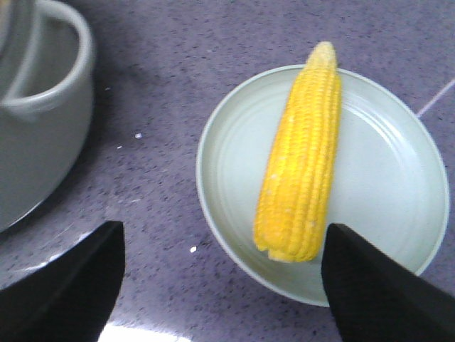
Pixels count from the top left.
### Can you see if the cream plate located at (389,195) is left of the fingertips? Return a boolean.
False

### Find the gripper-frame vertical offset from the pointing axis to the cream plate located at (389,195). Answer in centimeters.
The gripper should go 6.2 cm down.

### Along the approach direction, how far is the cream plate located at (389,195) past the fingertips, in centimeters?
16.1 cm ahead.

